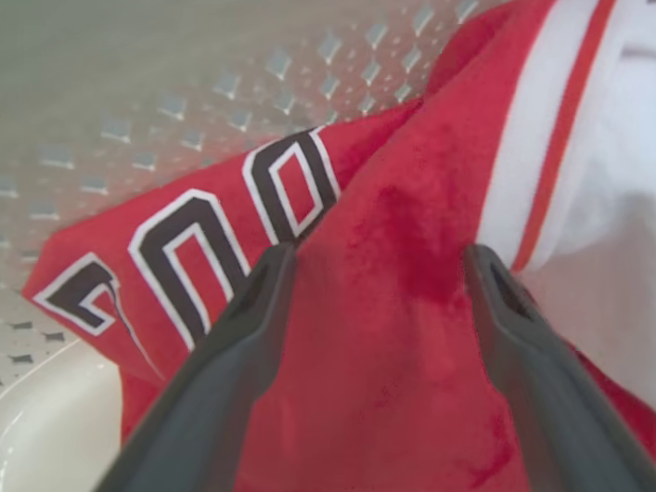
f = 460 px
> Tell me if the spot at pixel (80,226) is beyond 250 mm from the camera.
no
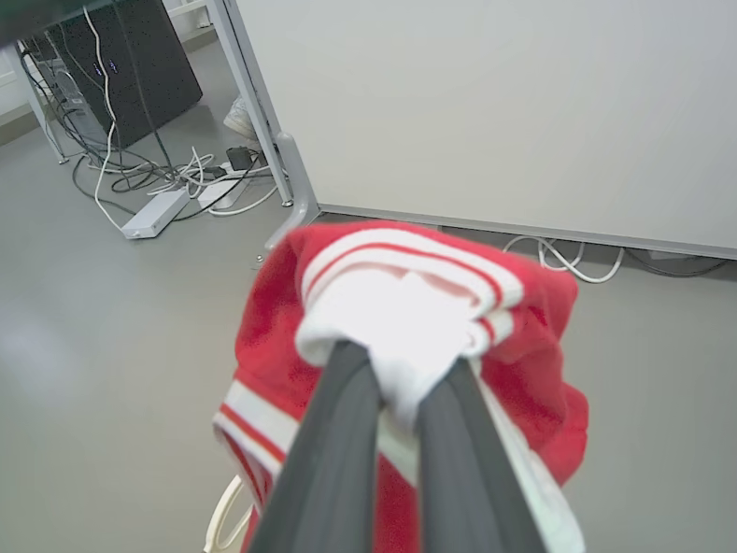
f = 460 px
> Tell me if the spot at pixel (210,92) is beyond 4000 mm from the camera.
no
